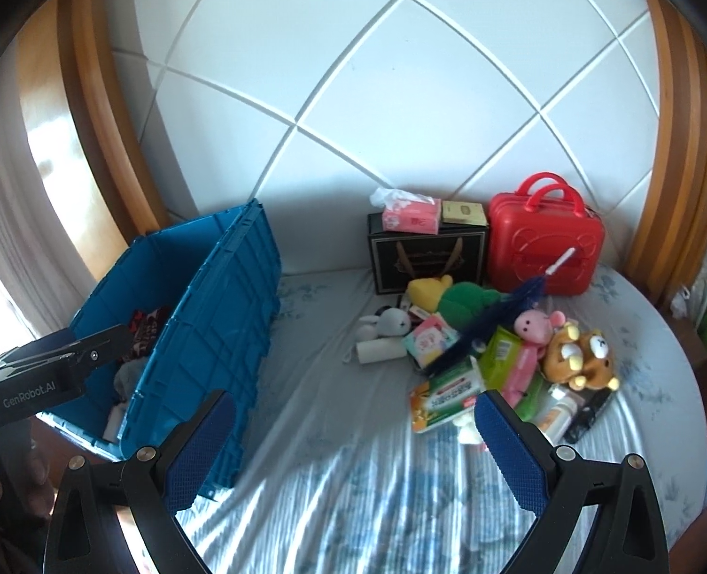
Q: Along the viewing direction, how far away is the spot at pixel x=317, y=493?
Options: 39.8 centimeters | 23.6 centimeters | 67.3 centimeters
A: 39.8 centimeters
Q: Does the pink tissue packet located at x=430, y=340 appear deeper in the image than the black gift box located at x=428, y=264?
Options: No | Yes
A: No
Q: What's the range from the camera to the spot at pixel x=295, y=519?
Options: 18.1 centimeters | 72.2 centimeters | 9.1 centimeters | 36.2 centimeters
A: 36.2 centimeters
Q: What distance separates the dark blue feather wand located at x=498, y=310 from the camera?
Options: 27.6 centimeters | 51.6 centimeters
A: 51.6 centimeters
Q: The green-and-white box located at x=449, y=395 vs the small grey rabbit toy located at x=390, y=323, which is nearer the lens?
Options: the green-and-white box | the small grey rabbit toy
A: the green-and-white box
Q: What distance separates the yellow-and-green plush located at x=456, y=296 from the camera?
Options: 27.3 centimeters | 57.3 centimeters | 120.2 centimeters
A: 57.3 centimeters
